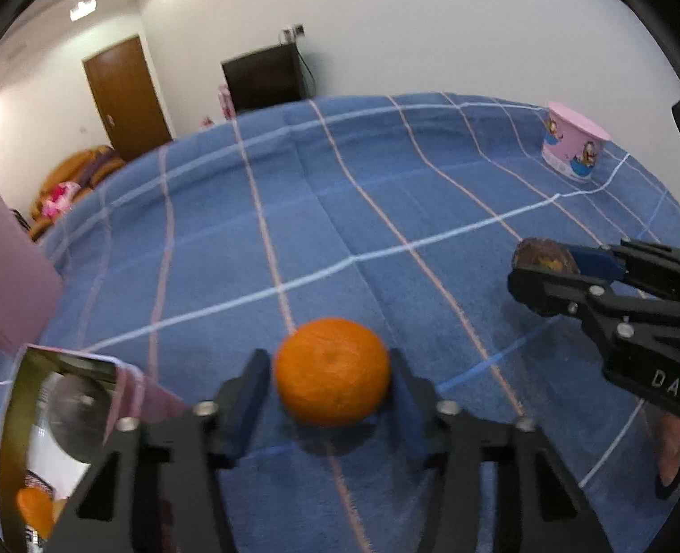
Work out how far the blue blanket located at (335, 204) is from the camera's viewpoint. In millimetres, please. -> The blue blanket located at (335, 204) sits about 221 millimetres away.
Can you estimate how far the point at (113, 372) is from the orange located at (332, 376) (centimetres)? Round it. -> Just about 10 centimetres.
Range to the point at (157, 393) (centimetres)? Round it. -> The depth is 9 centimetres.
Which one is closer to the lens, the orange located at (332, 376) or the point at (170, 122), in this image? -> The orange located at (332, 376) is nearer the lens.
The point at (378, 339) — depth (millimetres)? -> The point at (378, 339) sits about 107 millimetres away.
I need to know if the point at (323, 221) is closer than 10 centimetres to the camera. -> no
